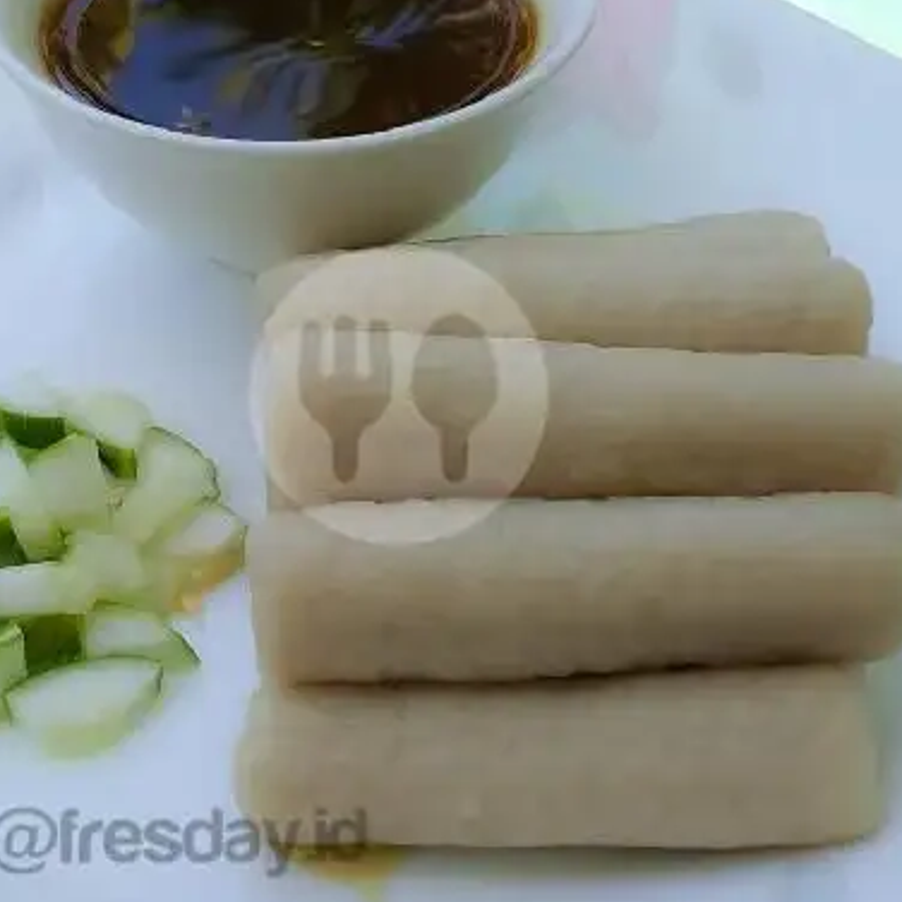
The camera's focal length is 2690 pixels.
What is the length of the cucumber cube with green skin at pixel (87,704) at its widest or tallest, whichever is longer?
1. 22 millimetres 2. 106 millimetres 3. 232 millimetres 4. 49 millimetres
1.
Length of the straight line joining the cucumber cube with green skin at pixel (87,704) and the white ceramic bowl at pixel (286,173)?
1. 163 millimetres 2. 90 millimetres
2.
width of the cucumber cube with green skin at pixel (87,704)?
13 millimetres
